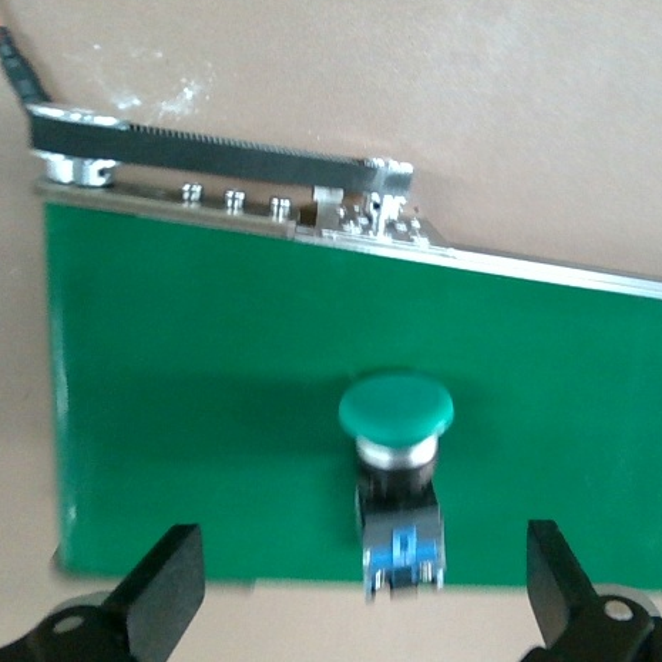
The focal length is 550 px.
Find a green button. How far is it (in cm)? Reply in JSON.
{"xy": [393, 409], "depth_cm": 19.8}
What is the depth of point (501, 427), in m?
0.220
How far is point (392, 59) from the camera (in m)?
0.230
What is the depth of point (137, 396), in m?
0.197
